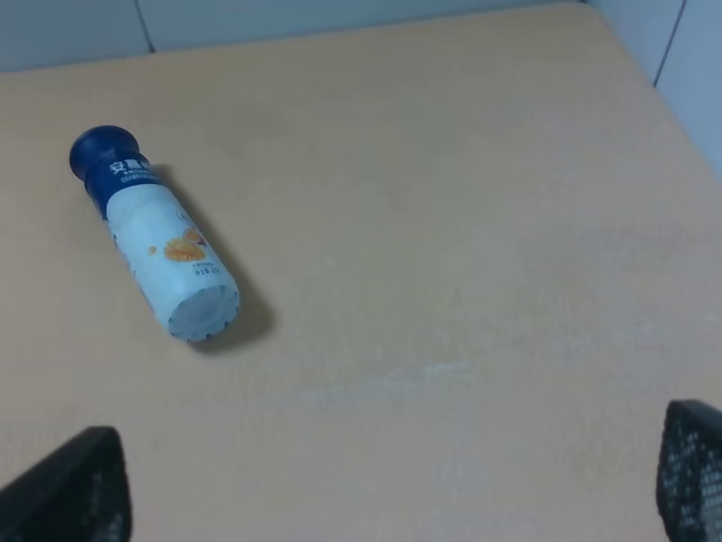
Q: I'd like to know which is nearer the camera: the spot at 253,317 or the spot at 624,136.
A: the spot at 253,317
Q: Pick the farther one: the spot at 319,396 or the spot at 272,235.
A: the spot at 272,235
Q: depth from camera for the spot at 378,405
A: ~40.3 cm
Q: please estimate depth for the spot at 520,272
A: ~46.5 cm
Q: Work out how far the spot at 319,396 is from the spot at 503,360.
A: ~11.5 cm
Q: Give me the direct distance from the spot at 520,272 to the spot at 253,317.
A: ~18.3 cm
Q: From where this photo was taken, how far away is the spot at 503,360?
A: ~42.0 cm
